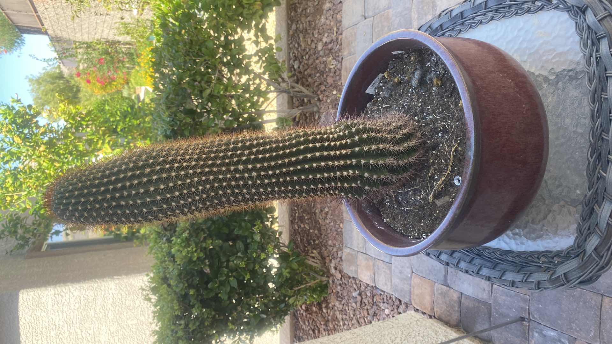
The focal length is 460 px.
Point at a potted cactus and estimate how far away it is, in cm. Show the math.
Pixel: (338, 158)
Endpoints: (45, 203), (544, 129)
Apparent size = √((544 − 45)² + (203 − 129)²) = 504 px
Real size ≈ 75.8 cm
Depth = focal length × real size / apparent size = 460 × 75.8 / 504 = 69.2 cm
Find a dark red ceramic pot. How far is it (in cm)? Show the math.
Pixel: (486, 147)
Endpoints: (455, 37), (475, 245)
Apparent size = √((475 − 455)² + (245 − 37)²) = 209 px
Real size ≈ 27.1 cm
Depth = focal length × real size / apparent size = 460 × 27.1 / 209 = 59.6 cm
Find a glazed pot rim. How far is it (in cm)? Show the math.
Pixel: (468, 152)
Endpoints: (417, 253), (435, 39)
Apparent size = √((435 − 417)² + (253 − 39)²) = 215 px
Real size ≈ 27.9 cm
Depth = focal length × real size / apparent size = 460 × 27.9 / 215 = 59.7 cm
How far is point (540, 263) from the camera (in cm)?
60.0
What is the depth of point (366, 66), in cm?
74.3
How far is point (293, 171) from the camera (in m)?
0.70
